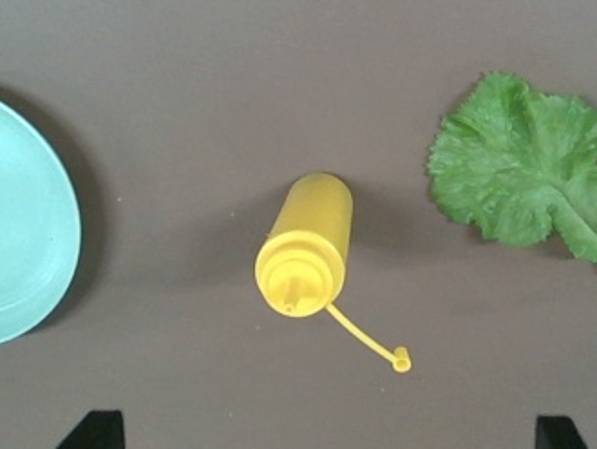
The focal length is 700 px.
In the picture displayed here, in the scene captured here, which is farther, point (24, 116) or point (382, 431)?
point (382, 431)

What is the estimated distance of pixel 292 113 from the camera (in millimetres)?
486

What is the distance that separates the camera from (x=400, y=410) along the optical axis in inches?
21.78

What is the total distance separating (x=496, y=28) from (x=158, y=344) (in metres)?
0.342

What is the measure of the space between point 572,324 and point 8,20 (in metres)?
0.456

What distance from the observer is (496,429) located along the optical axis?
550 millimetres

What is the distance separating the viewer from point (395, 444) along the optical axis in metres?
0.563

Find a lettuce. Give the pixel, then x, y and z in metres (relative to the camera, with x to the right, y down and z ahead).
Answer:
[518,160], at (0.153, -0.045, 0.473)

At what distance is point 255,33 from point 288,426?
0.304 metres

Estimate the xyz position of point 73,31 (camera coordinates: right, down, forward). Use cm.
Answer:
(-15.1, -13.1, 48.5)

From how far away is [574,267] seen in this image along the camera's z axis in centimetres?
50.1

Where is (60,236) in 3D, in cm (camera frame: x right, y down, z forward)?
(-16.7, 0.7, 52.0)

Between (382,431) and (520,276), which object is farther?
(382,431)

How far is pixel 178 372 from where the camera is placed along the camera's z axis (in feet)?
1.842

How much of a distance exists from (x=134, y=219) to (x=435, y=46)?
24.8 centimetres

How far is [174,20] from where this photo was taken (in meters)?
0.475

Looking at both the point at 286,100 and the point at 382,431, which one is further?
the point at 382,431

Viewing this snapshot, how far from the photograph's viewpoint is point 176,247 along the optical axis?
528mm
